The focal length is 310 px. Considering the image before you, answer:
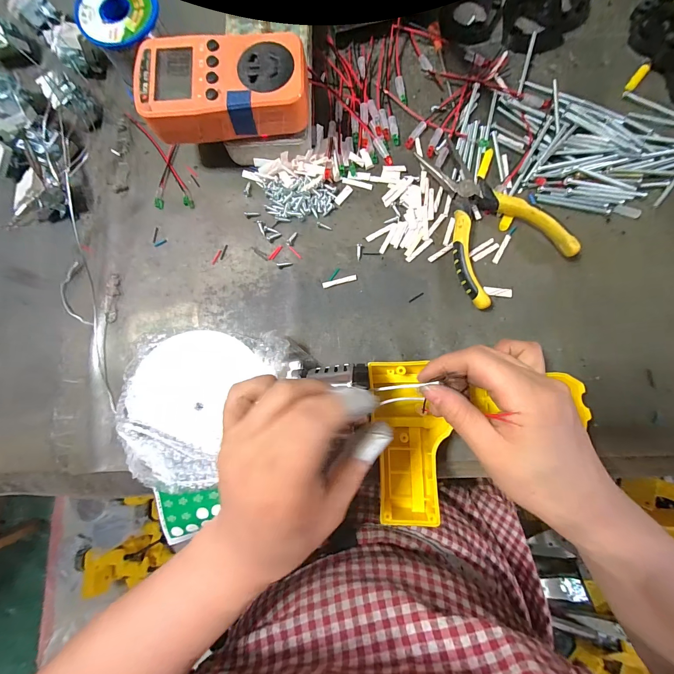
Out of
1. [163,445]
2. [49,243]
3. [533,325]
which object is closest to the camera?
[163,445]

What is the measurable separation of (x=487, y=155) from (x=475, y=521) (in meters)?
0.380

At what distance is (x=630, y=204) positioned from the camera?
0.273 m

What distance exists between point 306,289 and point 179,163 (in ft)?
0.580

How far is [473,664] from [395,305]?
236 millimetres

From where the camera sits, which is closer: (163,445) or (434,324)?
(163,445)

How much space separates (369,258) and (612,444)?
25.0 centimetres

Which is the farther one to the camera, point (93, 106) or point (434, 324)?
point (93, 106)

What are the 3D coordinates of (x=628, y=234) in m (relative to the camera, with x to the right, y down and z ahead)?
(0.258, -0.091, 0.274)

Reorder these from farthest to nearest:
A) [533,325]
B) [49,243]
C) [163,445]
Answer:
[49,243], [533,325], [163,445]

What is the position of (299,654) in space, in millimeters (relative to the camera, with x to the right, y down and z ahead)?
(-25, 209, 204)

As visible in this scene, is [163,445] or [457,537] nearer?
[163,445]

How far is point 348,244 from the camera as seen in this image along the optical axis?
0.277 metres

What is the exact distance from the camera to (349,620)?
0.209 meters

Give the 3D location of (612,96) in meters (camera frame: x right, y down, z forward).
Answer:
(0.255, -0.222, 0.287)

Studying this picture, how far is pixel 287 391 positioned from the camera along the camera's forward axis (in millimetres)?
163

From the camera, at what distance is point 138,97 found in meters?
0.230

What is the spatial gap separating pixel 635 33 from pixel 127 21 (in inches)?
17.69

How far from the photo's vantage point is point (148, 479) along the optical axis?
234mm

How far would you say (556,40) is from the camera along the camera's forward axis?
0.296m

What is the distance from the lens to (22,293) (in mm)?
283

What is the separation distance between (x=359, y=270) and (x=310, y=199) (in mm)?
79

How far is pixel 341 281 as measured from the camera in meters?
0.272
